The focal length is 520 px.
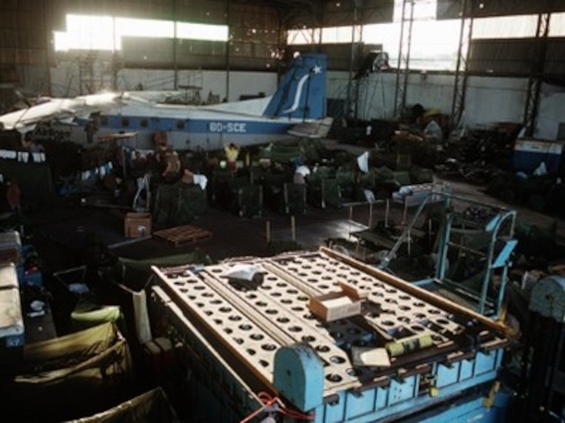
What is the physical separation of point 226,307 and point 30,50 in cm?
2832

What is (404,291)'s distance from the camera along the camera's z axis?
13.8 feet

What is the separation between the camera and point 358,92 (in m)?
33.2

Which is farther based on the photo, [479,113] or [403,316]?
[479,113]

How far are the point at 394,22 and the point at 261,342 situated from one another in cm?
2998

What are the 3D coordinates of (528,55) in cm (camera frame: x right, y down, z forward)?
(1135, -721, 2414)

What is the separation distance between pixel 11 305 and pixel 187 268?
1427mm

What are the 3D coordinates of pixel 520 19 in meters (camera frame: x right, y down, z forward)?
(11.08, -8.96, 24.40)

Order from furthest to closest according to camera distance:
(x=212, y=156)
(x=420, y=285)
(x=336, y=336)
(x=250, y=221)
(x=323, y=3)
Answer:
1. (x=323, y=3)
2. (x=212, y=156)
3. (x=250, y=221)
4. (x=420, y=285)
5. (x=336, y=336)

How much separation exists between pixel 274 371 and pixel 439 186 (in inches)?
467

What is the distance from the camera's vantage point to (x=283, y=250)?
10.4 meters

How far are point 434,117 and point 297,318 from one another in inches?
1016

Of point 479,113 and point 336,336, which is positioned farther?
point 479,113

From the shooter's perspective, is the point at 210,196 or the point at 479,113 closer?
the point at 210,196

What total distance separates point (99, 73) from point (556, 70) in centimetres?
2374

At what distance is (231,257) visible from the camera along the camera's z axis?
1190 centimetres

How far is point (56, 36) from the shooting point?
1127 inches

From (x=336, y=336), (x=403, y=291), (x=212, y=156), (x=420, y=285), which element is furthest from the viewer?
(x=212, y=156)

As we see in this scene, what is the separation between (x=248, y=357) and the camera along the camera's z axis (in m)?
3.01

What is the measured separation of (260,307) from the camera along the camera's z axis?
12.0ft

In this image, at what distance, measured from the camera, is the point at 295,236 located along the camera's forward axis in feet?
44.8

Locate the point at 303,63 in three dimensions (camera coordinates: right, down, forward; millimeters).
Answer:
(848, -5963, 20896)

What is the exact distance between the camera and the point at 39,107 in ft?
53.1
